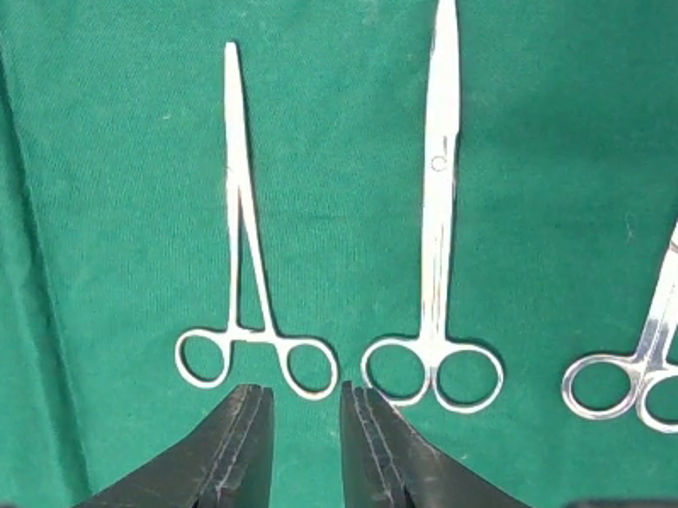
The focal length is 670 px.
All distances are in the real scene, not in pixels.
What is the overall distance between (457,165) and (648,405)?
0.115 m

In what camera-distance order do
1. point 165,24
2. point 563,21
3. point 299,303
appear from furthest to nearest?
point 299,303, point 165,24, point 563,21

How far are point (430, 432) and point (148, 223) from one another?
141mm

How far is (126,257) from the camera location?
268mm

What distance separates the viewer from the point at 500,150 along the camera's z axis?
22.4cm

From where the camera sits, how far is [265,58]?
0.228 m

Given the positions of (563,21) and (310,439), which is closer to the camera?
(563,21)

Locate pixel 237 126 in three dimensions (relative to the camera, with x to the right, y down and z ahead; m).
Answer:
(-0.036, -0.045, 0.238)

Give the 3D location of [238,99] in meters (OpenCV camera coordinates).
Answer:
(-0.035, -0.053, 0.235)

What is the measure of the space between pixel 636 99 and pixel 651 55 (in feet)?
0.042

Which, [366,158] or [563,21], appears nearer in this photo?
[563,21]

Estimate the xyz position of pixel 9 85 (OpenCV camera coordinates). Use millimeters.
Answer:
(-124, -63, 250)

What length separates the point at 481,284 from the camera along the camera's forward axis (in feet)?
0.795

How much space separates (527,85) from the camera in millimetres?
215

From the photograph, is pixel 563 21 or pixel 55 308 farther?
pixel 55 308

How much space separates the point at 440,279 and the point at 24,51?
17.3cm

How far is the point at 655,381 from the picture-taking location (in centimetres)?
24.2

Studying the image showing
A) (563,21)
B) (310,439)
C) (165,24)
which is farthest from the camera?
(310,439)

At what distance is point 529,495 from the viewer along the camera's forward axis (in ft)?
0.895

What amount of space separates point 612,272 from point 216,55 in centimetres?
15.4

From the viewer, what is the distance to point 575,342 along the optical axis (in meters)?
0.244

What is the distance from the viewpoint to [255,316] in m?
0.267

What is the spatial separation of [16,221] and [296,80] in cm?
13.3
